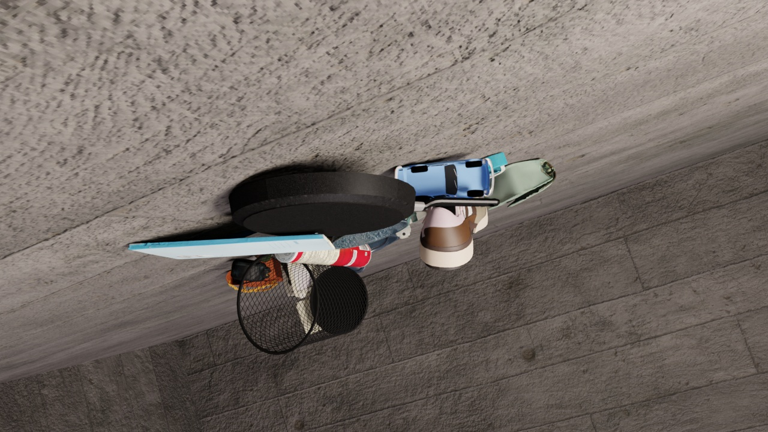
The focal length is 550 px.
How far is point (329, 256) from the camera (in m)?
0.963
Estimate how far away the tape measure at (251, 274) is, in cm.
109.0
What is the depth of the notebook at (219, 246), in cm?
79.3
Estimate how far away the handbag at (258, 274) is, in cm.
129.6
